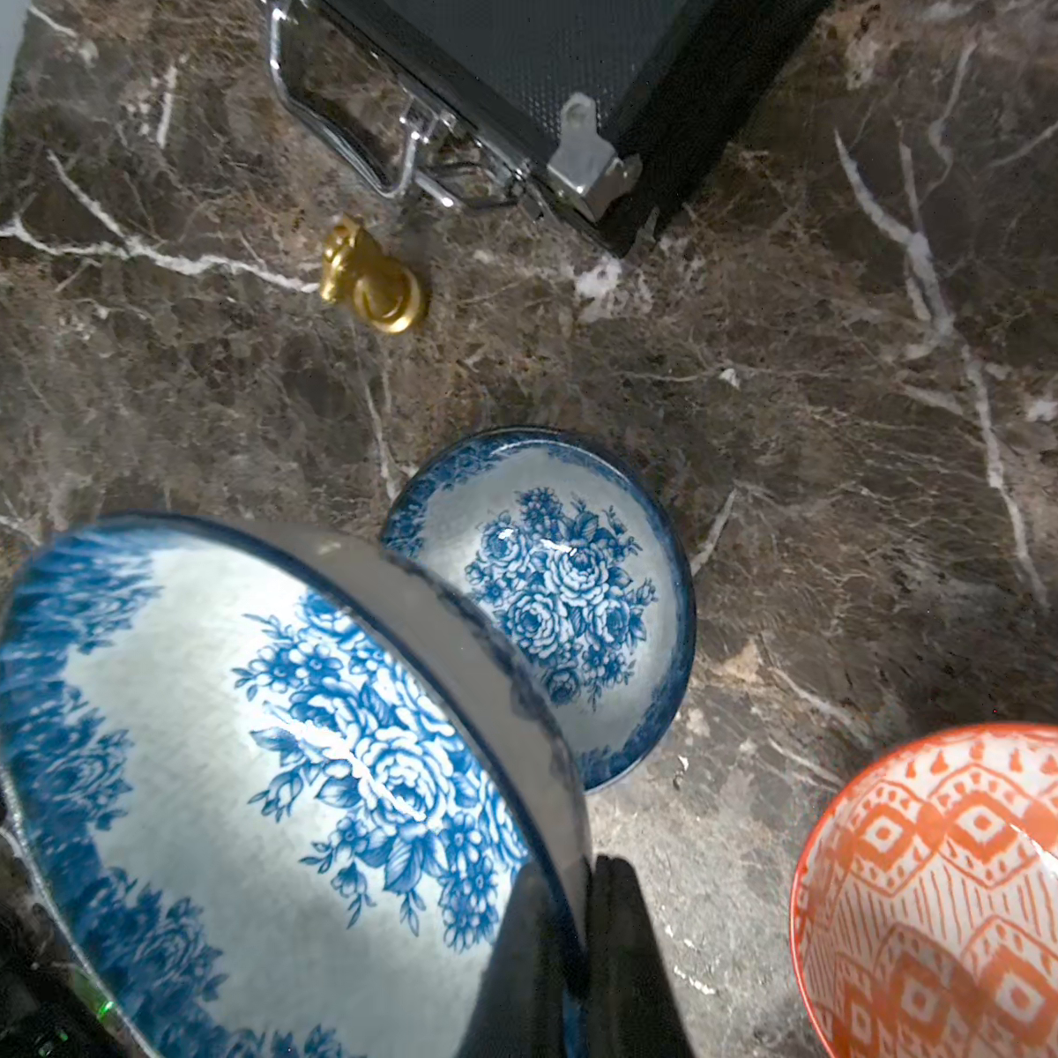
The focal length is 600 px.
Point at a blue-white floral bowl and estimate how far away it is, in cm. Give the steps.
Location: (519, 516)
Edges: (455, 445), (676, 710)
Size in the image = √((676 - 455)² + (710 - 445)²) = 345 px
True size ≈ 10.6 cm
Depth = focal length · true size / size in the image = 600 · 10.6 / 345 = 18.4 cm
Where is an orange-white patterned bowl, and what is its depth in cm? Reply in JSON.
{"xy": [1043, 901], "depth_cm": 18.9}
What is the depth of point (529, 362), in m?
0.252
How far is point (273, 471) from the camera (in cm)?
29.7
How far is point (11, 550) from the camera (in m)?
0.362
